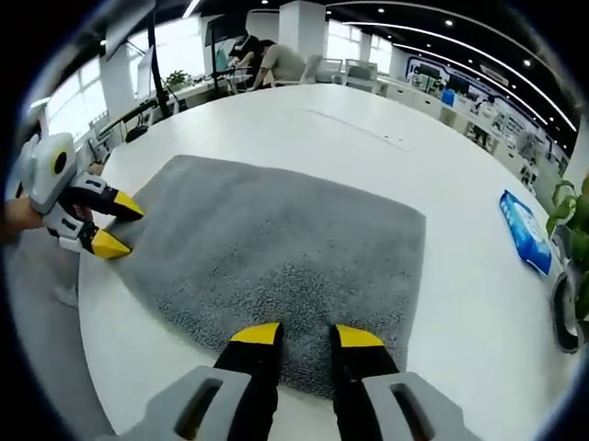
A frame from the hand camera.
Please verify whether the lens is less than 700 millimeters from the point at [423, 107].
no
Please verify whether the lens is less than 40 millimeters from the point at [258, 365].
no
Please verify whether the lens is less than 500 millimeters from the point at [360, 182].
yes
